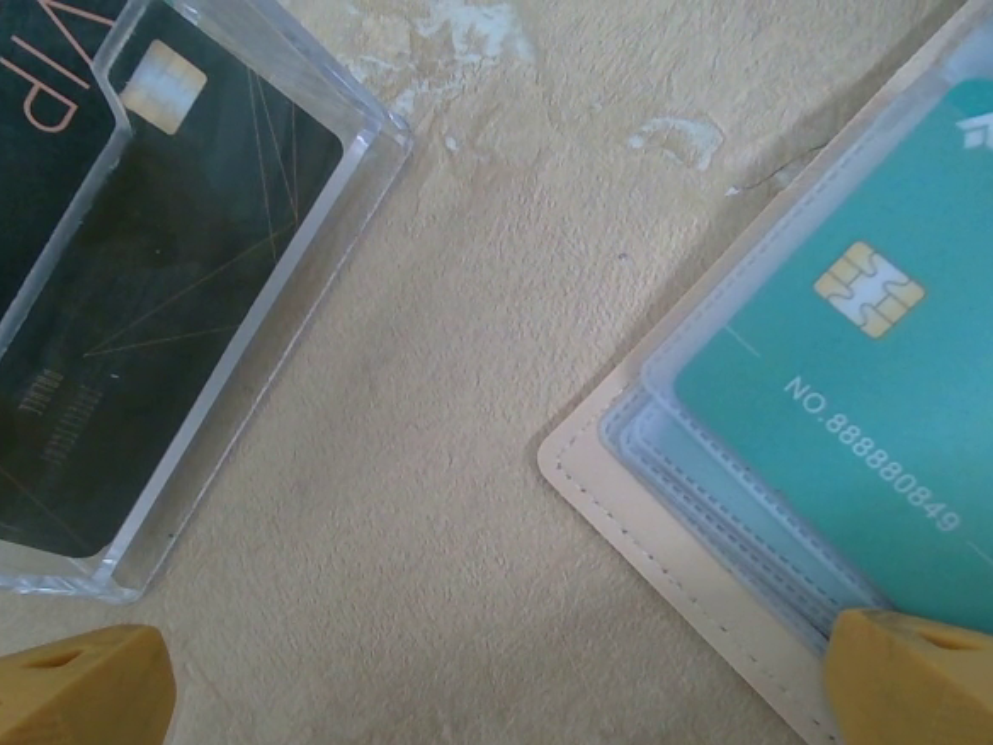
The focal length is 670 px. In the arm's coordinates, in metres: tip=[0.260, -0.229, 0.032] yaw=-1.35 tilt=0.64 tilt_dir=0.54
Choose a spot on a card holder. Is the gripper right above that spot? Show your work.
Card holder: pixel (663, 528)
Spot straight below the gripper: (514, 625)
Offset right in the image ≈ 0.024 m
Offset up in the image ≈ 0.016 m
Image right, in the arm's axes = (cos(yaw), sin(yaw)) = (cos(-1.35), sin(-1.35)) = (0.219, -0.976)
Image up, in the arm's axes = (-sin(yaw), cos(yaw)) = (0.976, 0.219)
Move = offset right × image right + offset up × image up = 0.024 × (0.219, -0.976) + 0.016 × (0.976, 0.219) = (0.021, -0.020) m
New position = tip + move = (0.260, -0.229) + (0.021, -0.020) = (0.281, -0.249) m
Distance to move = √(0.021² + (-0.020)²) = 0.029 m
Lined up (within 0.02 m)? 0.029 ≥ 0.02, so no
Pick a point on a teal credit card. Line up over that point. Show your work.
Teal credit card: pixel (868, 358)
Spot straight below the gripper: (514, 625)
Offset right in the image ≈ 0.053 m
Offset up in the image ≈ 0.040 m
Image right, in the arm's axes = (cos(yaw), sin(yaw)) = (cos(-1.35), sin(-1.35)) = (0.219, -0.976)
Image up, in the arm's axes = (-sin(yaw), cos(yaw)) = (0.976, 0.219)
Move = offset right × image right + offset up × image up = 0.053 × (0.219, -0.976) + 0.040 × (0.976, 0.219) = (0.051, -0.043) m
New position = tip + move = (0.260, -0.229) + (0.051, -0.043) = (0.311, -0.272) m
Distance to move = √(0.051² + (-0.043)²) = 0.067 m
Lined up before the move (within 0.02 m)? 0.067 ≥ 0.02, so no
